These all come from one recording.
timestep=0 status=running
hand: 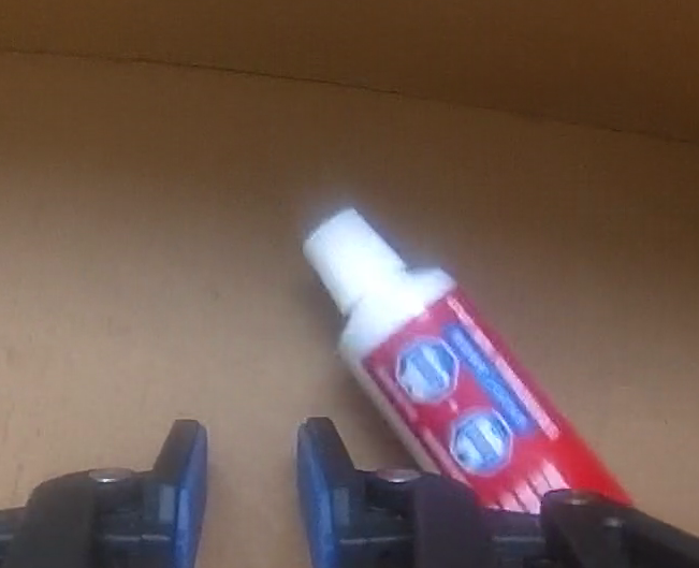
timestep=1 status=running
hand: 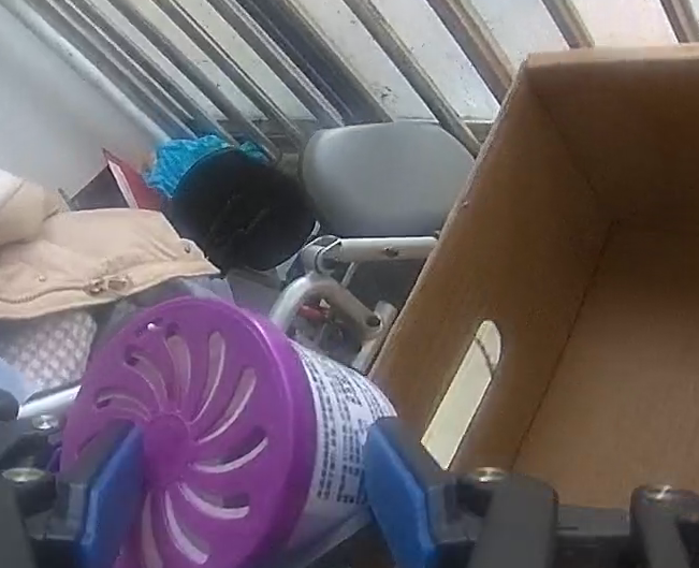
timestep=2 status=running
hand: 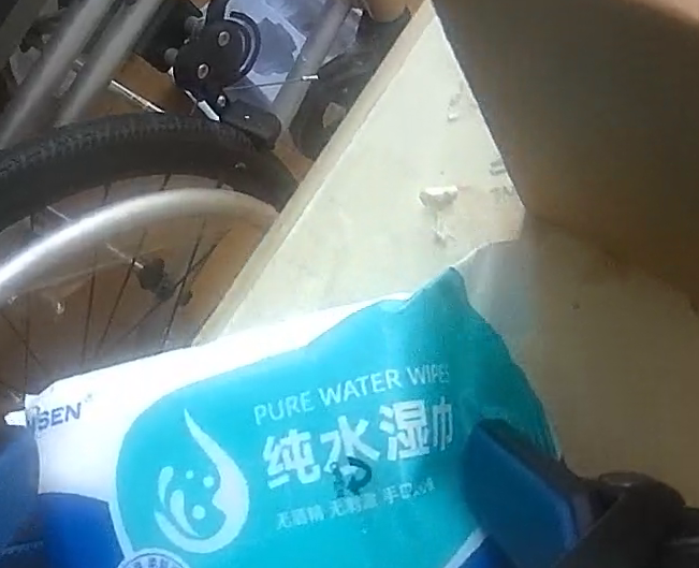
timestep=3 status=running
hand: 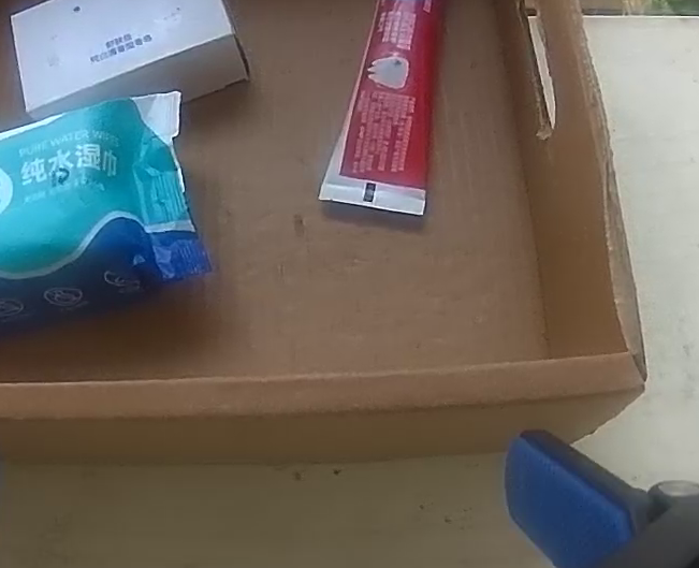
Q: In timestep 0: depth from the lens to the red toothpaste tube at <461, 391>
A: Maybe 12.5 centimeters.
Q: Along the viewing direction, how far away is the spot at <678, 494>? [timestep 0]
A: It's roughly 15.2 centimeters from the lens.
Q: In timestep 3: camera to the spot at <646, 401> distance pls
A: The camera is 31.5 centimeters from the spot at <646, 401>.
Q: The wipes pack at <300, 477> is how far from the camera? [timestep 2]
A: Close to 13.2 centimeters.
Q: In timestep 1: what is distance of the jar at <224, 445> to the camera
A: About 13.3 centimeters.
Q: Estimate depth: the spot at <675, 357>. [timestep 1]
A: About 36.0 centimeters.
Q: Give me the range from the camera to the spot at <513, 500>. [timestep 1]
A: It's 9.8 centimeters away.
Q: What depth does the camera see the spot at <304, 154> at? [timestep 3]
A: The depth is 34.4 centimeters.
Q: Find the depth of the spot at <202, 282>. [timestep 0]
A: Around 15.8 centimeters.
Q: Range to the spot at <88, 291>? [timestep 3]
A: Somewhere near 29.5 centimeters.
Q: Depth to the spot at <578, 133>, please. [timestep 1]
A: 36.7 centimeters or so.
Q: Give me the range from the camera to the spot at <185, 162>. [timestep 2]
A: It's 45.8 centimeters away.
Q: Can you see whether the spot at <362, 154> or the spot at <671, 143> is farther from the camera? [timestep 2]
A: The spot at <362, 154>, I'd say.
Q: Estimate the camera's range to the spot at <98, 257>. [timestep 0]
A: 15.8 centimeters, roughly.
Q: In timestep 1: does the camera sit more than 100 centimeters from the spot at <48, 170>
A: Yes
